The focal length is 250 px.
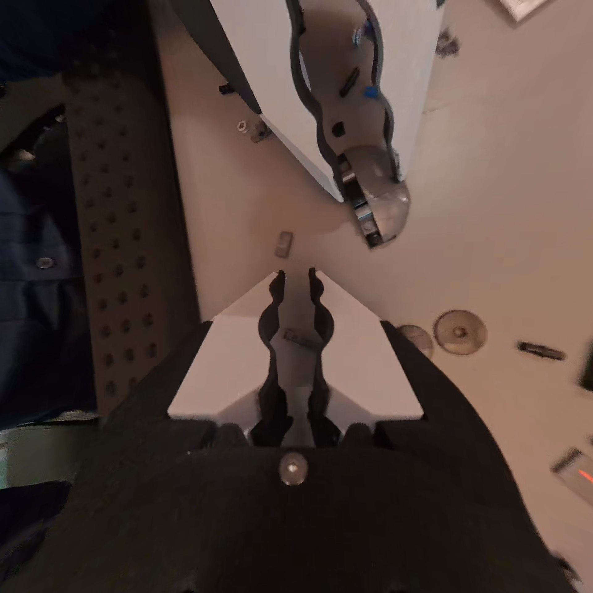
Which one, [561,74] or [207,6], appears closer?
[207,6]

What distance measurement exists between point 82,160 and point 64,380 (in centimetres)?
26.3

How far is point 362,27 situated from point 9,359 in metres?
0.403

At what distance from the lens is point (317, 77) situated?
170 mm

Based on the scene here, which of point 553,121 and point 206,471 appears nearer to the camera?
point 206,471

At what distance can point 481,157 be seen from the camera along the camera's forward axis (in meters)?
0.138

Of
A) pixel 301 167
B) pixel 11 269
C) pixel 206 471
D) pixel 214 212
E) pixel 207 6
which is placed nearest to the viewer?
pixel 206 471

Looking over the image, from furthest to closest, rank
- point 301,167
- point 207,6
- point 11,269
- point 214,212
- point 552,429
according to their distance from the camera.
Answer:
point 11,269 → point 214,212 → point 301,167 → point 552,429 → point 207,6

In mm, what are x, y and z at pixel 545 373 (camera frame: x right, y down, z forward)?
(125, 39, 125)

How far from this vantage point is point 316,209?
167mm

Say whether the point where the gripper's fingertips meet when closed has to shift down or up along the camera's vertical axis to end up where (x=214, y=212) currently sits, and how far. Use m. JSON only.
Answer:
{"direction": "up", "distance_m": 0.050}

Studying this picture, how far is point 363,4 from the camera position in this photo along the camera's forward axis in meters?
0.089

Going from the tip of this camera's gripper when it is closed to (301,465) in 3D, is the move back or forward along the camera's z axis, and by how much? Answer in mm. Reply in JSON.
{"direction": "back", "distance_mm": 101}

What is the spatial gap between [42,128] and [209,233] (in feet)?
1.684

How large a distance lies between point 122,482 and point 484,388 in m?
0.159

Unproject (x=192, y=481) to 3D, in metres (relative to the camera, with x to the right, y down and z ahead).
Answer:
(-0.020, 0.035, 0.047)

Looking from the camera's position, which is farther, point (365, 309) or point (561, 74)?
point (561, 74)

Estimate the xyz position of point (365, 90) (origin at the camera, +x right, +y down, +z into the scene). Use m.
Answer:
(0.043, -0.128, 0.155)

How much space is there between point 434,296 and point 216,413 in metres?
0.130

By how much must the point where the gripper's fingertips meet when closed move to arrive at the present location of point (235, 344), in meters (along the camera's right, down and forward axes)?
(-0.021, 0.031, -0.069)

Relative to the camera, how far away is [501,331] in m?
0.132

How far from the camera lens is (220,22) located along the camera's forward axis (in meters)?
0.092

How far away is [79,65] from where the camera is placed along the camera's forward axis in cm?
21.8

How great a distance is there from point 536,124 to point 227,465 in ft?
0.666

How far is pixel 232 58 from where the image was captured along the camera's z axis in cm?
10.0

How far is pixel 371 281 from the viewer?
0.504ft

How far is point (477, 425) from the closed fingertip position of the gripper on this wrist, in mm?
112
